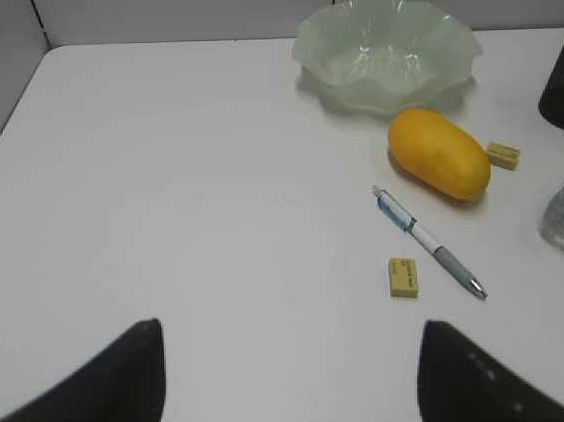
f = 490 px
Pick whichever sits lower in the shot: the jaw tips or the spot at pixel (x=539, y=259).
the jaw tips
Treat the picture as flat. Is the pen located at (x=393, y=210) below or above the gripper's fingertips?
above
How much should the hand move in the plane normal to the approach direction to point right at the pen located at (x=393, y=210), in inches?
right by 4.1 inches, down by 3.3 inches
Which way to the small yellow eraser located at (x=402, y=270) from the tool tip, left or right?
right
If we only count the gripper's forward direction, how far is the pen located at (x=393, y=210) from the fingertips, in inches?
13.4 inches
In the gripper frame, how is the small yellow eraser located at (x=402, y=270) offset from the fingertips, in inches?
right by 3.9 inches, down by 4.5 inches, forward by 10.8 inches
